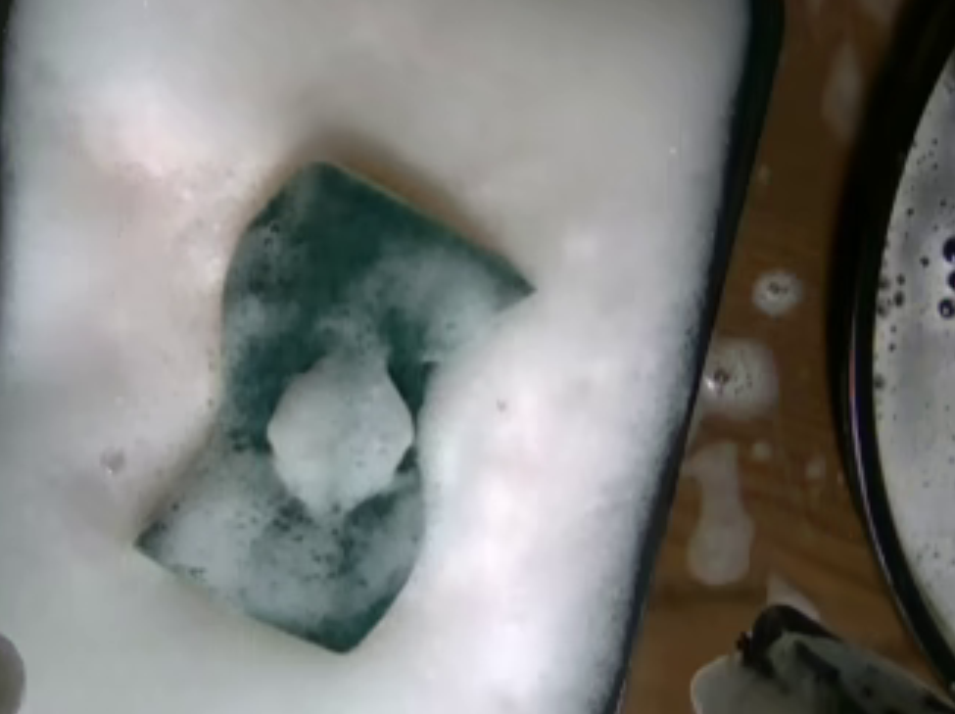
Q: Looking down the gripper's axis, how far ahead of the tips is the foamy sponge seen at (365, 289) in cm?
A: 15.0 centimetres
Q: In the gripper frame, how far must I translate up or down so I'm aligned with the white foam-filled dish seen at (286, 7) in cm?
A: Up: 3.8 centimetres
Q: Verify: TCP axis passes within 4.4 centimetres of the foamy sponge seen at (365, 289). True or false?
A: True
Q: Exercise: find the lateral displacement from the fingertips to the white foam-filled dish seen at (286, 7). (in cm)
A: Left: 1.7 centimetres
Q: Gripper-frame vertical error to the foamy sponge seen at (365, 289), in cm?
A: Down: 2.8 centimetres
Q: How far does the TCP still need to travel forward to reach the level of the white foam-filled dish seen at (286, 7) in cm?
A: 17.0 centimetres
